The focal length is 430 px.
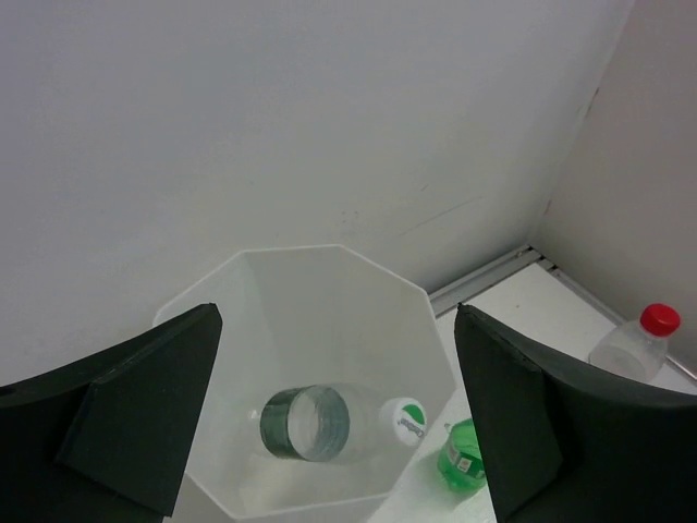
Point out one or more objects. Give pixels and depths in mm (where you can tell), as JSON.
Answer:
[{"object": "dark band", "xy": [327, 421]}, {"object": "bin", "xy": [327, 259], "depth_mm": 382}]

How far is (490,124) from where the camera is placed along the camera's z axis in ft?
1.870

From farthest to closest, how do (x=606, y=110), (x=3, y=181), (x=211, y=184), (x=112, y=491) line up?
(x=606, y=110), (x=211, y=184), (x=3, y=181), (x=112, y=491)

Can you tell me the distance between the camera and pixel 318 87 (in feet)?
1.286

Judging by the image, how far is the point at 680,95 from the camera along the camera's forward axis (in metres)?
0.581

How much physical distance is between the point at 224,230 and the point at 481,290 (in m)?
0.479

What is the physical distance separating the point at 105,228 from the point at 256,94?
17.2cm

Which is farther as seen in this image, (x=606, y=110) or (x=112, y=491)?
(x=606, y=110)

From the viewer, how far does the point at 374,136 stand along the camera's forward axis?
1.532 feet

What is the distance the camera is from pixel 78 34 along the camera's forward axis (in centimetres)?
27.1

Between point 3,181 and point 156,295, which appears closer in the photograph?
point 3,181

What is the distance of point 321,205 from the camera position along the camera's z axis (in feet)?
1.596

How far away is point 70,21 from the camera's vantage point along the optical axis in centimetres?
26.4

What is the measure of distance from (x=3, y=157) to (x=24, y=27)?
87 millimetres

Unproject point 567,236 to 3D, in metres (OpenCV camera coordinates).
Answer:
(0.412, -0.048, 0.813)

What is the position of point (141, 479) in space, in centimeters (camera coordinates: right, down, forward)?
(-4.8, 4.9, 9.6)

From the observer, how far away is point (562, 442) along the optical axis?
7.5cm

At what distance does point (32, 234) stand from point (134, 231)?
74mm
